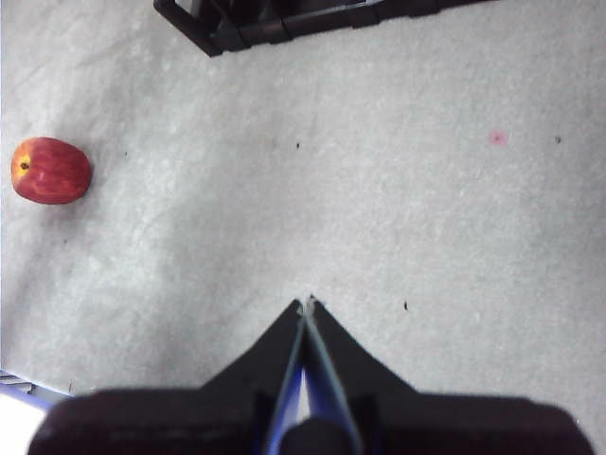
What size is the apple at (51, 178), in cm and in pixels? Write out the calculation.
True size ≈ 6.8 cm
Opposite edges: (51, 138), (51, 203)
Size in the image = 203 - 138 = 65 px
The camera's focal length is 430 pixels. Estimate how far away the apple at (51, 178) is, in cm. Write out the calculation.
Distance = focal length * true size / size in the image = 430 * 6.8 / 65 = 45.0 cm
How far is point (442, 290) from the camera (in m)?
0.29
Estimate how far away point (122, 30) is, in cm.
52.6
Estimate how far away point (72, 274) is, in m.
0.47
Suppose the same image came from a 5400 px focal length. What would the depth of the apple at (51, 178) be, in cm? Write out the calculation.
Distance = focal length * true size / size in the image = 5400 * 6.8 / 65 = 564.9 cm
